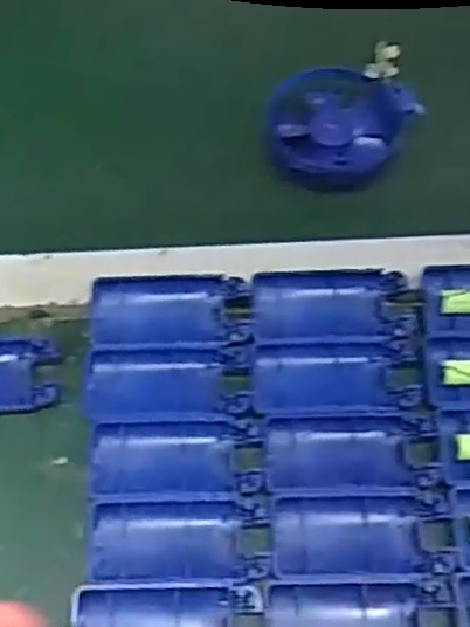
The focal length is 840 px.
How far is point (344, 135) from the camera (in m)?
0.559
